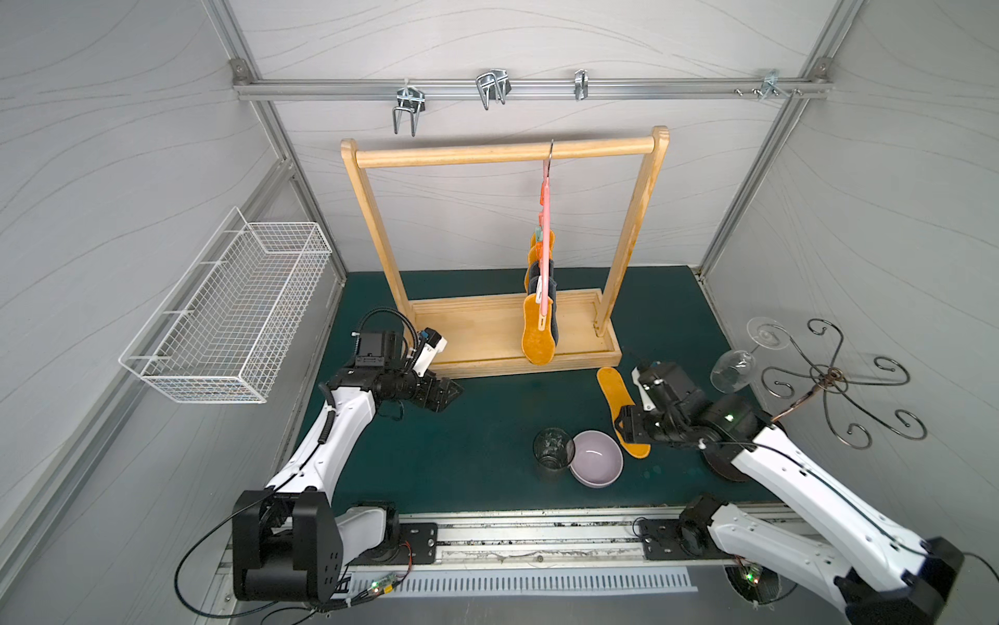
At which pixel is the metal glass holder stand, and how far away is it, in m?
(831, 379), 0.631 m
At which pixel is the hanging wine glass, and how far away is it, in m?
(767, 333), 0.680 m
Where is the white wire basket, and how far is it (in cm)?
(261, 280), 77.6 cm
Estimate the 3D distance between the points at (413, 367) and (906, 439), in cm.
80.7
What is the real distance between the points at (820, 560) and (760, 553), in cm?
8.4
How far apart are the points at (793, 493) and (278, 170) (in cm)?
113.9
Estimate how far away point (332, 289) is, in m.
1.222
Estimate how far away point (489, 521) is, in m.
0.783
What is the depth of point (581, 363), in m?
0.998
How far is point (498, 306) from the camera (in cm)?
110.8
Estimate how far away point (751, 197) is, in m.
1.041
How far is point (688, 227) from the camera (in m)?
1.152
